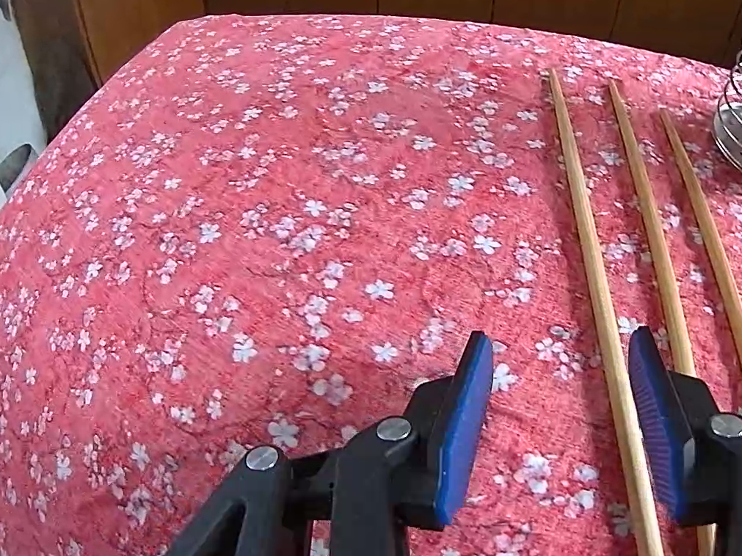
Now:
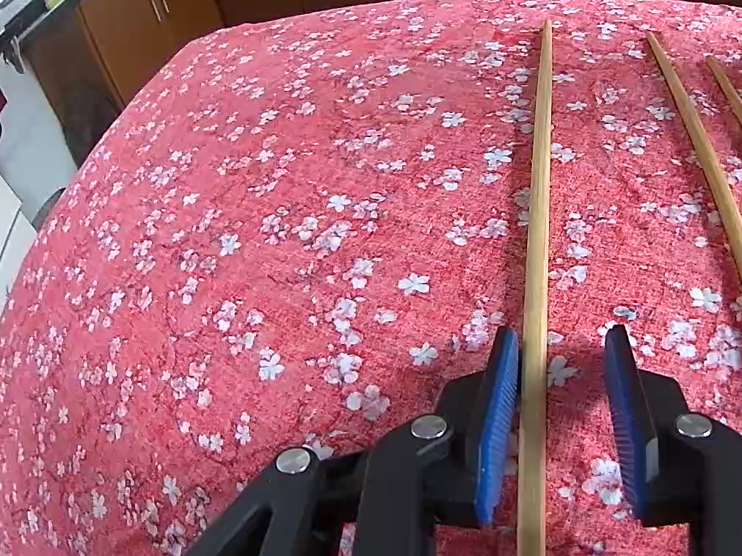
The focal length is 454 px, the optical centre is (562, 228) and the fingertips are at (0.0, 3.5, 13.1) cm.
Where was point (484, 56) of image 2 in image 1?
[457, 84]
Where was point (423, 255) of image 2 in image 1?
[389, 265]
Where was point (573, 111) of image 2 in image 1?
[532, 149]
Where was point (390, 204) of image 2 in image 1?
[362, 215]
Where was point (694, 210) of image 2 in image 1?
[629, 250]
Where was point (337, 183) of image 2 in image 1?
[314, 189]
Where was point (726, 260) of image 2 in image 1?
[652, 295]
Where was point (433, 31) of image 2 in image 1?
[412, 53]
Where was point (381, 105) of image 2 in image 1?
[359, 120]
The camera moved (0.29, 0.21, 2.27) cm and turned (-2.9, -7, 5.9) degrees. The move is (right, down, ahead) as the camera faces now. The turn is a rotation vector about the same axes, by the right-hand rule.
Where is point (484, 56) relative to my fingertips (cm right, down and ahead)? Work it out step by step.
In image 1: (457, 84)
Lens distortion: too large to triangulate
Depth ~ 23.3 cm
Right of the camera ~ -4.3 cm
Down from the camera ~ -9.4 cm
Offset = (right, down, depth) - fingertips = (-4.3, -9.4, 23.3) - (0.0, 3.5, 13.1) = (-4.3, -12.9, 10.2) cm
Between the fingers? no
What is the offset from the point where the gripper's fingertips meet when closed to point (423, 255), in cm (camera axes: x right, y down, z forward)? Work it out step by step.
In image 1: (389, 265)
Lens distortion: too large to triangulate
Depth ~ 15.0 cm
Right of the camera = (x - centre x) * depth / focal length = (423 - 562) * 15.0 / 454 = -4.6 cm
Down from the camera = (y - centre y) * depth / focal length = (255 - 228) * 15.0 / 454 = 0.9 cm
Offset = (right, down, depth) - fingertips = (-4.6, 0.9, 15.0) - (0.0, 3.5, 13.1) = (-4.6, -2.6, 1.9) cm
Between the fingers? no
